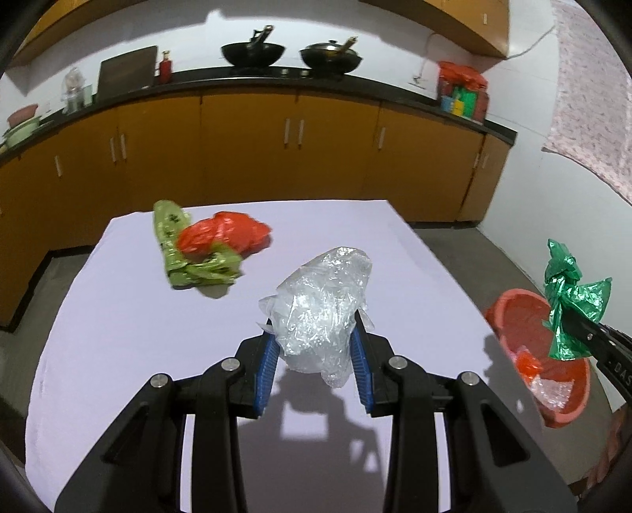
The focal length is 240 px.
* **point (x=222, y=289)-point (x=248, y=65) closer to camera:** point (x=222, y=289)
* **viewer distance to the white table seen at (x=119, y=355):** 18 cm
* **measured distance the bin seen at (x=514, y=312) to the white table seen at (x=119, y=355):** 62 cm
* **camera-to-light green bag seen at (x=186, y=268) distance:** 26 cm
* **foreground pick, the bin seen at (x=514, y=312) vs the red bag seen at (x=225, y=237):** the red bag
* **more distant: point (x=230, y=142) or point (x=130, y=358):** point (x=230, y=142)
